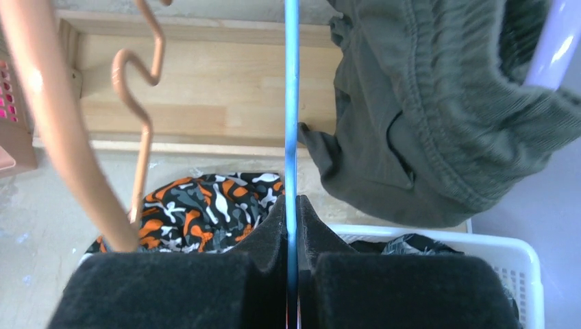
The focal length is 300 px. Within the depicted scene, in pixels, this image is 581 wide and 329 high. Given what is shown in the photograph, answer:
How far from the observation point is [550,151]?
99 mm

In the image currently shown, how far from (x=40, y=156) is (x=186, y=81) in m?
0.283

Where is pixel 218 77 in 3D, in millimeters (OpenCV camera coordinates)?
(-143, -169, 545)

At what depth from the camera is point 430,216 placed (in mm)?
166

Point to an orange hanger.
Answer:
(48, 123)

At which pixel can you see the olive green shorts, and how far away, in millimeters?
(425, 116), 133 millimeters

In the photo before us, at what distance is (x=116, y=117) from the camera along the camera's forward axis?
0.525m

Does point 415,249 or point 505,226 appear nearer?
point 415,249

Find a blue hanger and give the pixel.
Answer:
[290,103]

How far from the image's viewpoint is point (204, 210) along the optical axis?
46.1 centimetres

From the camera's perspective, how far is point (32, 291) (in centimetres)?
48.7

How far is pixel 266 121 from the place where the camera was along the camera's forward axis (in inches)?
21.29

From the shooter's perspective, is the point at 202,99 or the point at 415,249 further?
the point at 202,99

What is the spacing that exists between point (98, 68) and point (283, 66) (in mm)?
337

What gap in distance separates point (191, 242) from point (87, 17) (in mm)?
421

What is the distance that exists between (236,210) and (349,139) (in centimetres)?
20.0

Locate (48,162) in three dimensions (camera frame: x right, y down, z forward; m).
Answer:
(-0.432, -0.012, 0.512)

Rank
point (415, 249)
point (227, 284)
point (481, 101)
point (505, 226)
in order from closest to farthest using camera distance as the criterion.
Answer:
point (227, 284) < point (481, 101) < point (415, 249) < point (505, 226)

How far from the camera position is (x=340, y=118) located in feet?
1.737

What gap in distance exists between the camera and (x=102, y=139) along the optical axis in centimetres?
51.9
